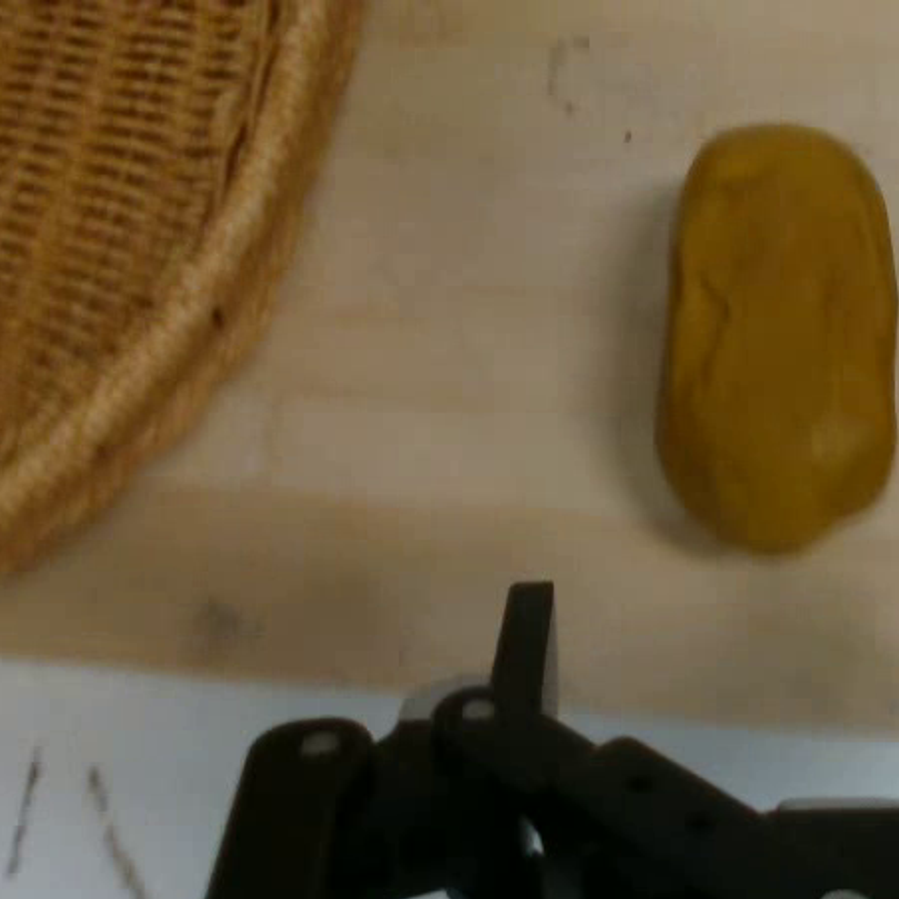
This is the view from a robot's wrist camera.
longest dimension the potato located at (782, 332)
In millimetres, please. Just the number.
89
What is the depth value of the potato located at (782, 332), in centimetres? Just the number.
23.6
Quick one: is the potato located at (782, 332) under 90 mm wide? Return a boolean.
True
